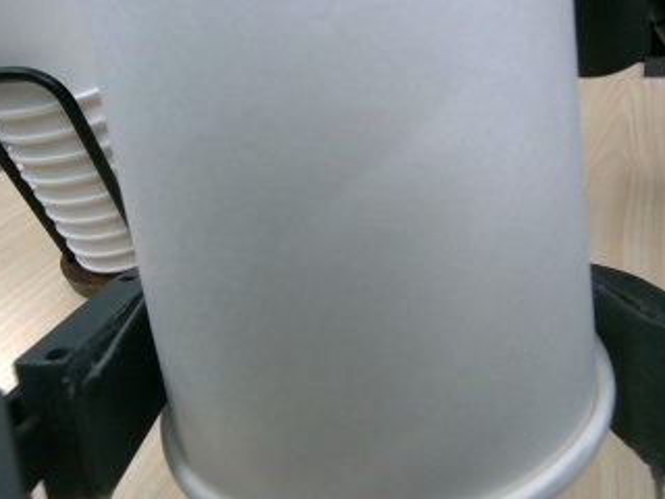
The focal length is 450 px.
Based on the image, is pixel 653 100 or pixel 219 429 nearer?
pixel 219 429

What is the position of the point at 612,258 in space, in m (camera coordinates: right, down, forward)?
(0.141, 0.005, 0.227)

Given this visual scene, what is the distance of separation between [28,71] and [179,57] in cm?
18.8

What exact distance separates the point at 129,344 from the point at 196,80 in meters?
0.046

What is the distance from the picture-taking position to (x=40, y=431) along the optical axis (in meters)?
0.063

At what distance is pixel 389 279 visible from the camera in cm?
5.3

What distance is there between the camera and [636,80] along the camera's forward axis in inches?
14.89

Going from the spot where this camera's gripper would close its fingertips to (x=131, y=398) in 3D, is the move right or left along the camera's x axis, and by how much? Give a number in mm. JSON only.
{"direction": "left", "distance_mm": 43}

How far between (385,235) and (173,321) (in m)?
0.033

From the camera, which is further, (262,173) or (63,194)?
(63,194)

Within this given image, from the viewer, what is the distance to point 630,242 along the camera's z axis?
0.234 meters

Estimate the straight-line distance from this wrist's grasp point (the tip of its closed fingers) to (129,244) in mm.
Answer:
184

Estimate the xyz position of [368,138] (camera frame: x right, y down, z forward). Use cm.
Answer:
(0.4, -1.2, 4.9)

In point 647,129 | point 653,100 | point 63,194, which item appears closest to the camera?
point 63,194

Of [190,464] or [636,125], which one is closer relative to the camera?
[190,464]

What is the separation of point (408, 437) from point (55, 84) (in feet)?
0.687

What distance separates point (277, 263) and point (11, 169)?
0.831ft

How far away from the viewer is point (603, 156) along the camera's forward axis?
0.300 metres

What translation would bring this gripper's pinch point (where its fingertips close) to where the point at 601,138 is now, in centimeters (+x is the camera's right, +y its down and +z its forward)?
(18.2, -8.7, 20.5)

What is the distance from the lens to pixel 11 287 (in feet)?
0.953

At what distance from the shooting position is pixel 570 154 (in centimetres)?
6.1

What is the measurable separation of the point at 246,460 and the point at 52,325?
0.242 meters

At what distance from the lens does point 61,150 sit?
0.708 feet

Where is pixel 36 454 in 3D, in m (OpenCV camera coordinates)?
(-0.041, 0.029, 0.062)

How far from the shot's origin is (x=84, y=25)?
201 mm

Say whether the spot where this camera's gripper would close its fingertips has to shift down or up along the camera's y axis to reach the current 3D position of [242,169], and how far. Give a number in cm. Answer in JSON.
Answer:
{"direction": "up", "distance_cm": 1.7}

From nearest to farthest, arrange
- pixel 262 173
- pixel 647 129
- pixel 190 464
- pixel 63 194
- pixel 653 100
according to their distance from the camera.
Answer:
pixel 262 173
pixel 190 464
pixel 63 194
pixel 647 129
pixel 653 100
